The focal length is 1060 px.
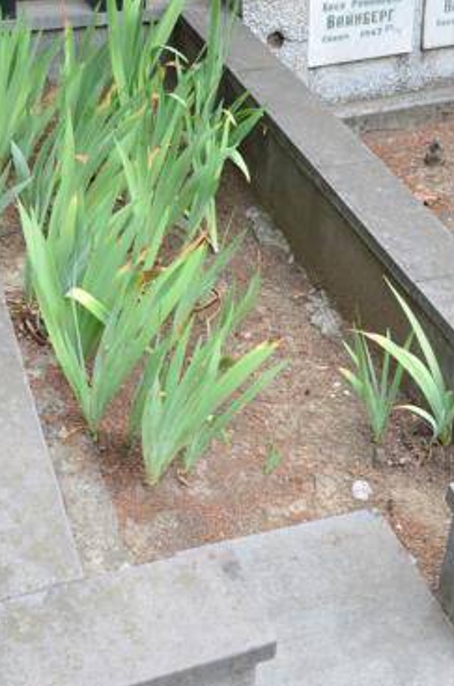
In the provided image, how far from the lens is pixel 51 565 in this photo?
1820 millimetres

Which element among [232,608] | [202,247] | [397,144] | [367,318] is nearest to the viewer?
[232,608]

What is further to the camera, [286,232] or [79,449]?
[286,232]

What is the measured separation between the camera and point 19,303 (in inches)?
112

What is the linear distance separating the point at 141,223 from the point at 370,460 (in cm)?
79

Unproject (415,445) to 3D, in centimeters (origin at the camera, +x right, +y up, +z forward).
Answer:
(45, -24, 257)

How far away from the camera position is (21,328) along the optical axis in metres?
2.76

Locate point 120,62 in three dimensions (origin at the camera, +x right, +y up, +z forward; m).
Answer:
(-0.33, 0.86, 3.19)

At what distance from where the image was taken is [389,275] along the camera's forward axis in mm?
2734

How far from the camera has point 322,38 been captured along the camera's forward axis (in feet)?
14.3

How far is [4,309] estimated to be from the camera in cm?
244

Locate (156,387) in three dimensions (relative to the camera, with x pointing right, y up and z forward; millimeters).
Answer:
(-141, -89, 2112)

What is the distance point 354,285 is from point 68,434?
0.96 meters

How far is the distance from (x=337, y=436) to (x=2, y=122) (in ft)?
4.37

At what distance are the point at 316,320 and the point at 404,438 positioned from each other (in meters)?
0.55

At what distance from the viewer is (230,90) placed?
12.3 feet

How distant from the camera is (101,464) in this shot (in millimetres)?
2378

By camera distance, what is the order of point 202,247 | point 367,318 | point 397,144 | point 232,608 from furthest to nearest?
point 397,144 > point 367,318 > point 202,247 > point 232,608

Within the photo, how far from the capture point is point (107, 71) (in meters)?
3.27

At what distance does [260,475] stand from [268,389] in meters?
0.34

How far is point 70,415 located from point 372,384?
0.71 meters

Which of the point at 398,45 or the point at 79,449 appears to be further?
the point at 398,45

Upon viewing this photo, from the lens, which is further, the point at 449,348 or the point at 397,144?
the point at 397,144
